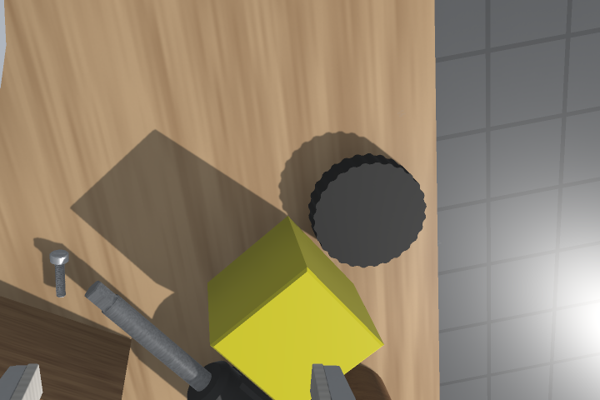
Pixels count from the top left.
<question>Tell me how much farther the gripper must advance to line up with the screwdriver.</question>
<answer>10.1 centimeters</answer>
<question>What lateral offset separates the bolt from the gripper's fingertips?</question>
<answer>left by 5.9 centimeters</answer>
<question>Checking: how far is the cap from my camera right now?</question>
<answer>23.3 centimeters</answer>
